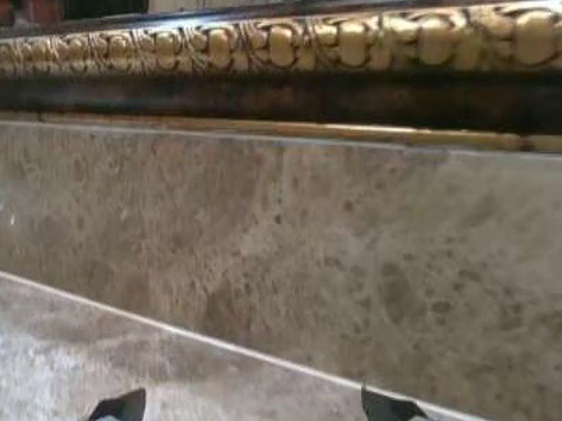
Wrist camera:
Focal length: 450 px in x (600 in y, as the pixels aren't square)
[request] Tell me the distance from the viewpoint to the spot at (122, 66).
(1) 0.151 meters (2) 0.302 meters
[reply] 2
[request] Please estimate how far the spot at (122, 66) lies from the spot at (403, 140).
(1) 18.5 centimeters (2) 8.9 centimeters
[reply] 1
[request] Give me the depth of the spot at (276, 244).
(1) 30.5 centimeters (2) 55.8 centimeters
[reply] 1
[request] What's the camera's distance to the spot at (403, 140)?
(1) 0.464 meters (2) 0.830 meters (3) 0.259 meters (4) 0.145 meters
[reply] 3
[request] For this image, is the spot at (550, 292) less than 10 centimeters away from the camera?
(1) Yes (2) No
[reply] 2
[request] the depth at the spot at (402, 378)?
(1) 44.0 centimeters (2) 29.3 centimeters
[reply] 2
